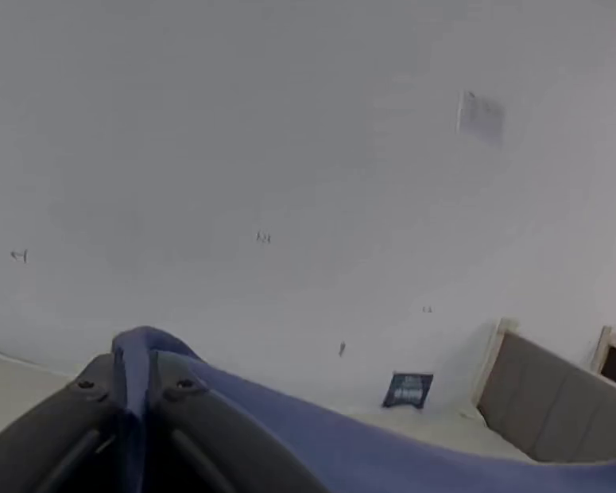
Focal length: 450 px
1. Which has the larger distance to the camera, the surface at x=224, y=131 or the surface at x=439, y=378?
The surface at x=439, y=378.
2. How much distance separates the camera from the surface at x=315, y=215 (inches)?
51.2 in.
3. How far is the surface at x=315, y=215 to the surface at x=439, y=378 (inches)?
30.8 in.
4. What distance is there between the surface at x=38, y=48 and the surface at x=422, y=180 (inches)?
47.0 in.
5. Please tell me the depth of the surface at x=79, y=145 as seen from the camera. Use inches.
40.7 in.
6. distance camera the surface at x=38, y=48
Use inches.
37.0 in.
7. Which of the surface at x=422, y=180 and the surface at x=98, y=350 is at the front, depth-wise?
The surface at x=98, y=350.
8. How distant is the surface at x=79, y=145 from the surface at x=224, y=131 (inches)?
15.4 in.
